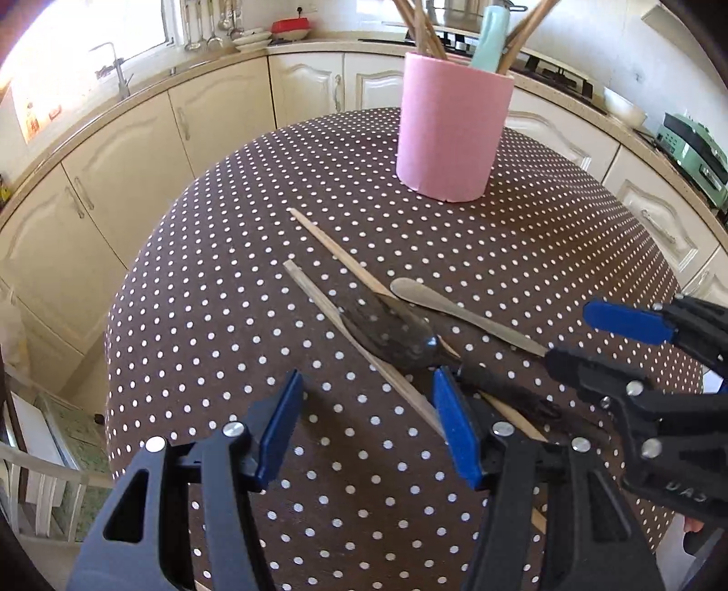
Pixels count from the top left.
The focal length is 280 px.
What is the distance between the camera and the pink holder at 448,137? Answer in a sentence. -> From where the picture was taken, the pink holder at 448,137 is about 16.3 cm away.
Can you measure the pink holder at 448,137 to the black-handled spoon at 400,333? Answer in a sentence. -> From the pink holder at 448,137 to the black-handled spoon at 400,333 it is 13.8 cm.
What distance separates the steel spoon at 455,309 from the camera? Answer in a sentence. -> The steel spoon at 455,309 sits 14.9 cm from the camera.
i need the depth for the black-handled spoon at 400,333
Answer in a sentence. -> From where the picture was taken, the black-handled spoon at 400,333 is about 13.8 cm away.
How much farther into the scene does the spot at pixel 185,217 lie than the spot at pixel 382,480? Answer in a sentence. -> In this image, the spot at pixel 185,217 is behind the spot at pixel 382,480 by roughly 9.0 cm.
